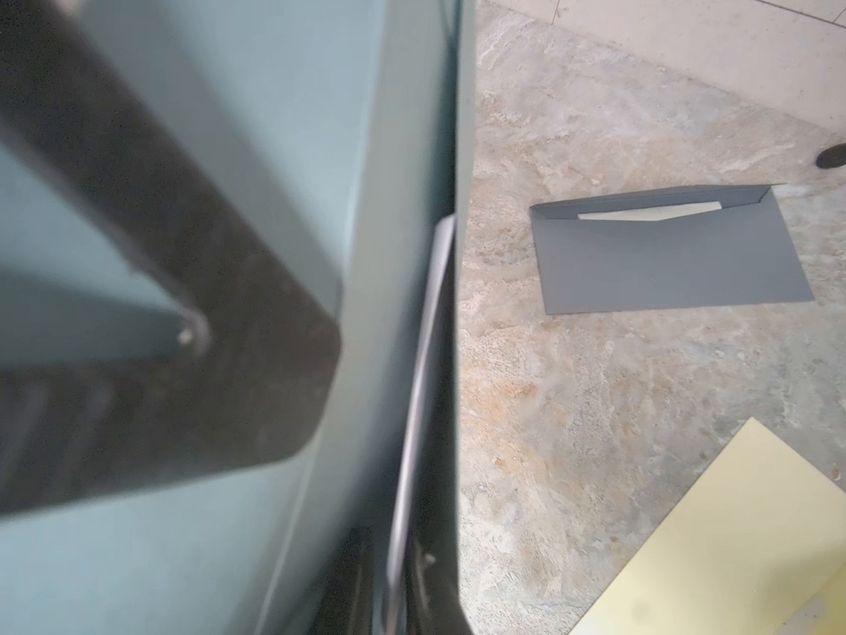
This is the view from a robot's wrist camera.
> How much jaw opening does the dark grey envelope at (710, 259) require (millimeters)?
I'd say 113 mm.
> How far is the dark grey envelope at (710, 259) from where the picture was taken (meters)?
It's 0.326 m away.
